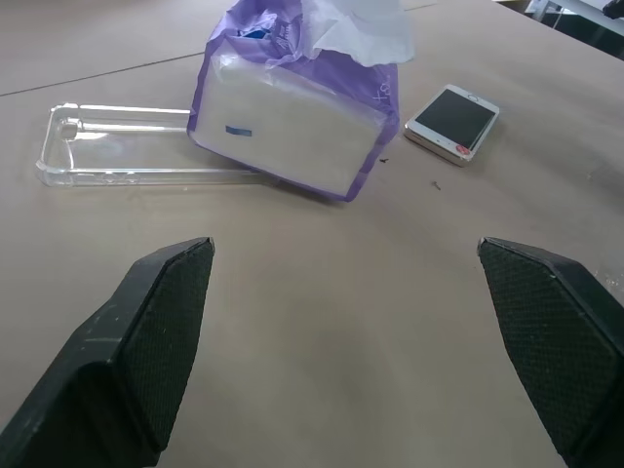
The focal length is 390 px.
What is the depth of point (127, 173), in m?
0.187
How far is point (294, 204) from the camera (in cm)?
20.2
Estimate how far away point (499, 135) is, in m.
0.316
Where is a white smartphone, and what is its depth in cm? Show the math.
Position in the image: (453, 124)
Edges: (425, 107), (483, 139)
Size in pixels = sqrt((483 - 425)^2 + (139 - 107)^2) = 66 px
Real size ≈ 5.2 cm
Distance from the camera = focal length * real size / size in pixels = 390 * 5.2 / 66 = 30.7 cm
